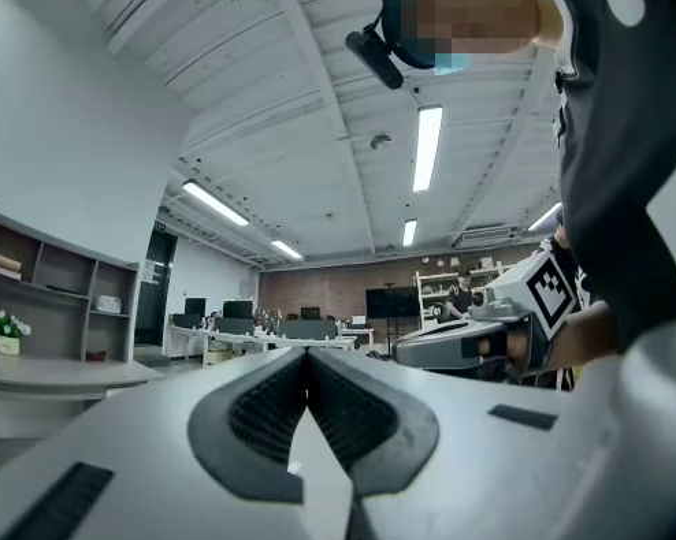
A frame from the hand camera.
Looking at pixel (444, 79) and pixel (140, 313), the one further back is pixel (140, 313).
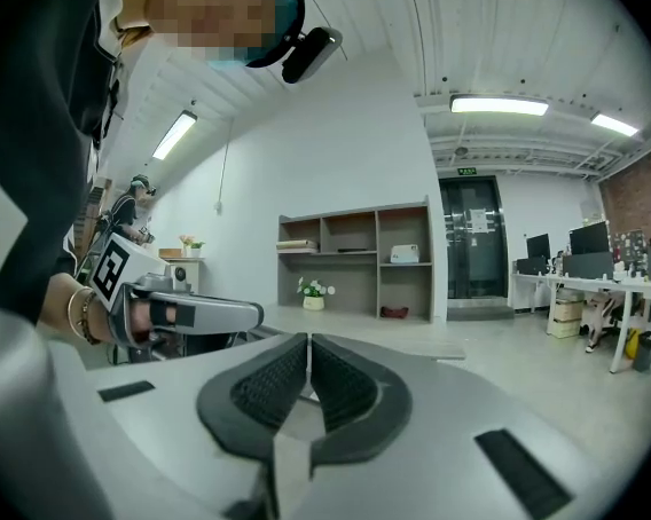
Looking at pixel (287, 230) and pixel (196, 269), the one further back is pixel (196, 269).
